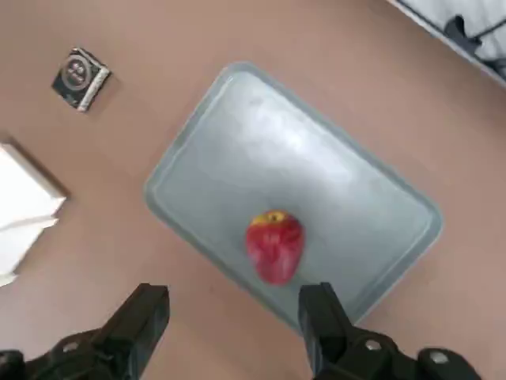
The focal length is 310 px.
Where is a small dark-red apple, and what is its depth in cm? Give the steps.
Pixel: (274, 245)
Edges: (269, 282), (278, 211)
Span in pixels = sqrt((278 - 269)^2 + (282 - 211)^2) = 72 px
Physical span ≈ 8.8 cm
Depth = focal length * physical span / span in pixels = 310 * 8.8 / 72 = 37.9 cm
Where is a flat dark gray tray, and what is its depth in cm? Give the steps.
Pixel: (348, 182)
Edges: (186, 124), (390, 288)
Span in pixels = sqrt((390 - 186)^2 + (288 - 124)^2) = 262 px
Physical span ≈ 35.6 cm
Depth = focal length * physical span / span in pixels = 310 * 35.6 / 262 = 42.1 cm
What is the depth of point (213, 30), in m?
0.41
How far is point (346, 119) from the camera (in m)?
0.39
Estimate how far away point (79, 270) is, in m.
0.49
